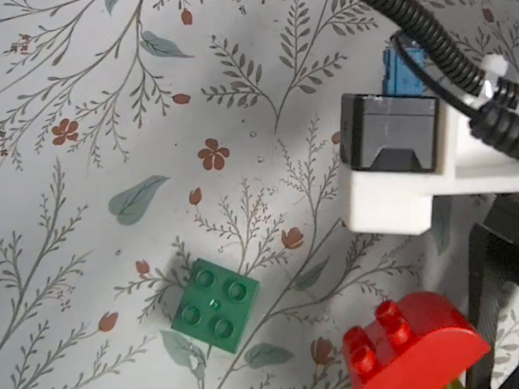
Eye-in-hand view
> To guard the red arched brick at <420, 363> against a sideways collision with the dark green brick at <216, 304>, on which side of the red arched brick at <420, 363> should a bumper go, right or left?
Left
> To help someone find the dark green brick at <216, 304>, should I tell them to look right of the red arched brick at <420, 363> in the image?
No
